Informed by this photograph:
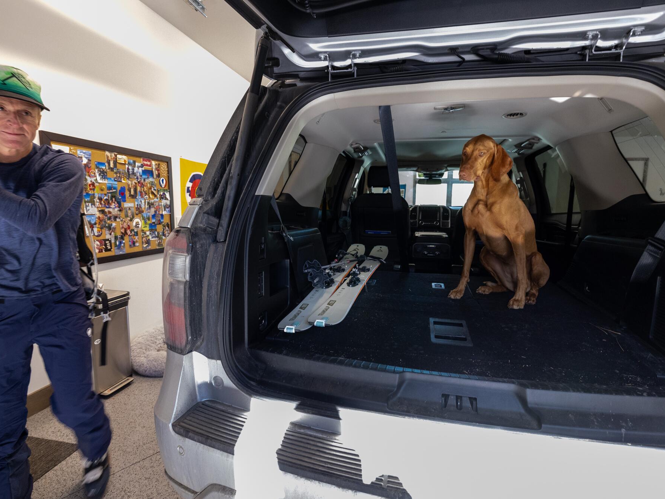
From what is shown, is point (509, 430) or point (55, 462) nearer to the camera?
point (509, 430)

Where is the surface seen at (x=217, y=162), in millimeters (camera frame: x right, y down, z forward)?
(-487, -368, 1347)

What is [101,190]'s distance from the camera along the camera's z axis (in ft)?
9.73

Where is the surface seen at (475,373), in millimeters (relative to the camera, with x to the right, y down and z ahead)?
(575, 495, 1259)

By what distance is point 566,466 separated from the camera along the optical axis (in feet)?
2.82

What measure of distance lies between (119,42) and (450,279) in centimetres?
403

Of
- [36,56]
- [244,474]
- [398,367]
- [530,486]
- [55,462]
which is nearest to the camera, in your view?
[530,486]

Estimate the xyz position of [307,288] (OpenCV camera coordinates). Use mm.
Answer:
(-211, 325, 2673)

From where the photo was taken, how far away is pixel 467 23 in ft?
3.94

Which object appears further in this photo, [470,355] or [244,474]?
[470,355]

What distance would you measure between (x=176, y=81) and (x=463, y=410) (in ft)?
14.6

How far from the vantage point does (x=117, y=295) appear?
286cm

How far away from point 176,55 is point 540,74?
13.3ft

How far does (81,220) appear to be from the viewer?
190cm

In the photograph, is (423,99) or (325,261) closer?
(423,99)

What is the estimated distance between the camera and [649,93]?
4.06ft

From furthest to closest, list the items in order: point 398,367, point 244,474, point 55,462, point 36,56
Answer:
point 36,56 > point 55,462 > point 398,367 > point 244,474

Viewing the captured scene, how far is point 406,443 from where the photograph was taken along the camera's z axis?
0.95 meters

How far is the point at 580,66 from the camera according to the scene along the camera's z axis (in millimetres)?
1244

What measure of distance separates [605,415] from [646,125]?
2.58 metres

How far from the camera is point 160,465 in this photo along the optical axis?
1.95 m

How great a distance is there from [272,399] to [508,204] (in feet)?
6.88

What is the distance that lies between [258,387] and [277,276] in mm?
984
